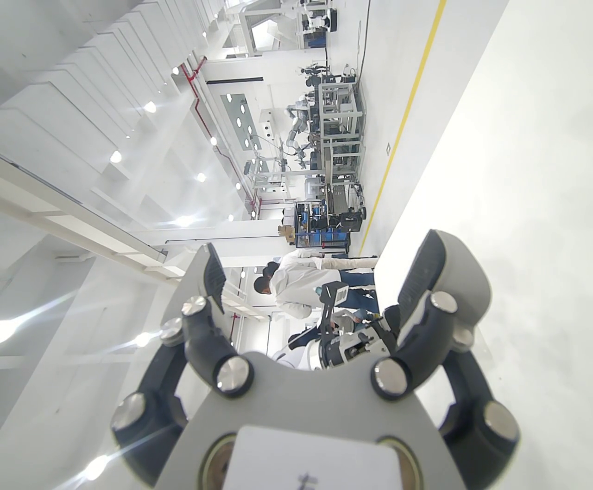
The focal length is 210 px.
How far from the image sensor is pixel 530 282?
22.3cm

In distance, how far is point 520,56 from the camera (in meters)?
0.227

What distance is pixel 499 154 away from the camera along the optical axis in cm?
26.0

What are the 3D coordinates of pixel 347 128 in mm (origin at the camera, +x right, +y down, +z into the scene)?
(626, -1911, 3921)

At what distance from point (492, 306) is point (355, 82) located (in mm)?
4697

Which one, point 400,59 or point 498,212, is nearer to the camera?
point 498,212

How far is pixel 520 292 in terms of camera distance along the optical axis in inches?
9.23

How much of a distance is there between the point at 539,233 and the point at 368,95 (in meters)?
3.889

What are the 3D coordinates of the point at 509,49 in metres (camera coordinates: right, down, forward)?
(0.227, -0.209, 0.240)

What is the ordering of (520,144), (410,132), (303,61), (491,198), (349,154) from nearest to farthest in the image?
(520,144)
(491,198)
(410,132)
(349,154)
(303,61)

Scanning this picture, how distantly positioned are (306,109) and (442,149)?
13.386ft

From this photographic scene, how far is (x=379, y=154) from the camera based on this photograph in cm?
291.0

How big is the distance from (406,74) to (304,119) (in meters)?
2.235

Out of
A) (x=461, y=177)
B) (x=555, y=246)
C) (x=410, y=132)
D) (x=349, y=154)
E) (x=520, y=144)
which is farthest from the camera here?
(x=349, y=154)

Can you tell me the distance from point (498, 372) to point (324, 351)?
0.779 feet

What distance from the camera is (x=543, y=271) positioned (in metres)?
0.210

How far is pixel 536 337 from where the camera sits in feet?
0.710

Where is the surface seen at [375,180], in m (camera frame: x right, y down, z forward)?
(0.936, -0.743, 3.136)

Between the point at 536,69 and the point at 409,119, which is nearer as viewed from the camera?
the point at 536,69

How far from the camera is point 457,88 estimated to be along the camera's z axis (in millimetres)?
1295

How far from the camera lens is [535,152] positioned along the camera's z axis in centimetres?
21.5

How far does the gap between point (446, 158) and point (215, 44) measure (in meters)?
7.460

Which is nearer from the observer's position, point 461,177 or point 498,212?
point 498,212
